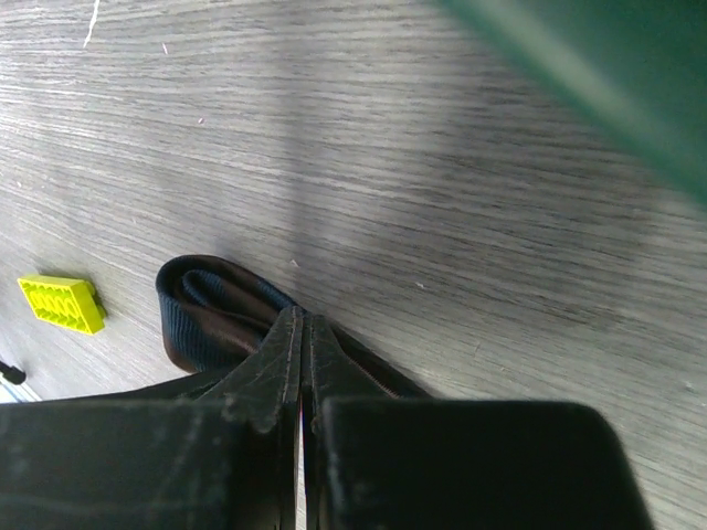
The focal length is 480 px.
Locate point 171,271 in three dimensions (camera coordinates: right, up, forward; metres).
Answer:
(-0.065, -0.002, 0.165)

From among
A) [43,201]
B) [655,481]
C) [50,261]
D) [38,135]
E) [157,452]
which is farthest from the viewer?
[50,261]

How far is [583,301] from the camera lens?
0.11 metres

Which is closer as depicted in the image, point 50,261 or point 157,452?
point 157,452

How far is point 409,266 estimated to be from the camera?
0.13 metres

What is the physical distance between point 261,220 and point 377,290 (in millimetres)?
46

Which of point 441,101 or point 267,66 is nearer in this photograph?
point 441,101

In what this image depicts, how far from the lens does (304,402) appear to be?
8.0cm

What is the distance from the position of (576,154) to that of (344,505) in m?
0.09

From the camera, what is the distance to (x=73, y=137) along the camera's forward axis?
0.684ft

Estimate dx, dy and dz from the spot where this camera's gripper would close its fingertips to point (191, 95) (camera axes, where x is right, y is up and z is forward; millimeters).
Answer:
(-36, 72, 1)

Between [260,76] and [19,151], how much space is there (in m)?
0.20

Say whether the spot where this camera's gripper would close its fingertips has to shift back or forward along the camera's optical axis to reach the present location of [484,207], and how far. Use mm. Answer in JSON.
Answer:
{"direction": "back", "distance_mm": 39}

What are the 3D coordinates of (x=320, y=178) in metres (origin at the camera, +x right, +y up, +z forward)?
(-0.009, 0.024, 0.133)

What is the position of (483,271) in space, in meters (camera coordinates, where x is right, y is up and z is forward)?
(0.030, -0.001, 0.116)

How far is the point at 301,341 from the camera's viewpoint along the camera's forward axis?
113mm

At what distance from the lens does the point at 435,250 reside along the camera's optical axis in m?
0.12

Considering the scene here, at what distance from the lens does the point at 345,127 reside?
0.12m

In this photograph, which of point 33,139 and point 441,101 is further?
point 33,139

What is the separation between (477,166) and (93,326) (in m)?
0.25

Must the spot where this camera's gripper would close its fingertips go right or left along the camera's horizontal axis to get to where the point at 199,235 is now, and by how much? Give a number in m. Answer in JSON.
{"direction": "left", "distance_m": 0.044}

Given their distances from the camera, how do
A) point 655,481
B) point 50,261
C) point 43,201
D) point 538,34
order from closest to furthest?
point 538,34 → point 655,481 → point 43,201 → point 50,261

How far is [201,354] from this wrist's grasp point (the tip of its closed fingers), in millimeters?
41

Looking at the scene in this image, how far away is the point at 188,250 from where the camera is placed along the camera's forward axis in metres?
0.19

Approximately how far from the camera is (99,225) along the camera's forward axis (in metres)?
0.23

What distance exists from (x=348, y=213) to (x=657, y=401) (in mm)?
83
